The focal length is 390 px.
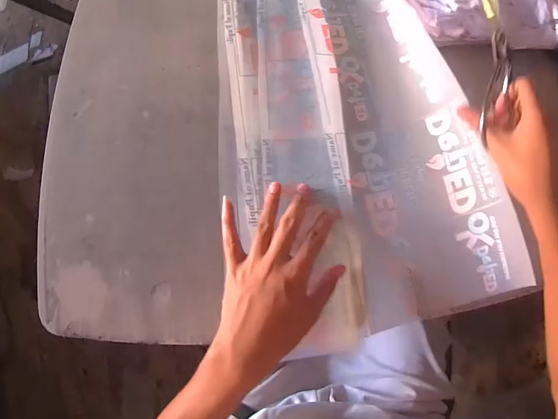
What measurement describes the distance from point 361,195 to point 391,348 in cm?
25.9

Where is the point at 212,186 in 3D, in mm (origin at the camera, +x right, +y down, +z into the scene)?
(-76, -25, 438)

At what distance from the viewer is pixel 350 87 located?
461mm

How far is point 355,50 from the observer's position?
1.561 ft

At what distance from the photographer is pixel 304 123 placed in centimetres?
44.9

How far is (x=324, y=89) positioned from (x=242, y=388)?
35.0 centimetres

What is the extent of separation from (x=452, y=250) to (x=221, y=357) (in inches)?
10.68

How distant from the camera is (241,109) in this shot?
457 millimetres

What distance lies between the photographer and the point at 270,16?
48.4 centimetres

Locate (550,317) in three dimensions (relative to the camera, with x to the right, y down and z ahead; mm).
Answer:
(291, 134, 337)

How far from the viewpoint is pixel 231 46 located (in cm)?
47.0

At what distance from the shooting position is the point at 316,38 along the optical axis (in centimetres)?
46.7

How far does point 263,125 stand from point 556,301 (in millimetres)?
392

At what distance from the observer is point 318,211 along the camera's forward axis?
41.6 centimetres

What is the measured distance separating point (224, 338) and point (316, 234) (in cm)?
14.0

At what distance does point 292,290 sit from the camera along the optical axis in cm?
35.8

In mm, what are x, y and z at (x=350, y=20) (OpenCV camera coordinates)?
(99, -261, 486)

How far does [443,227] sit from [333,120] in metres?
0.18
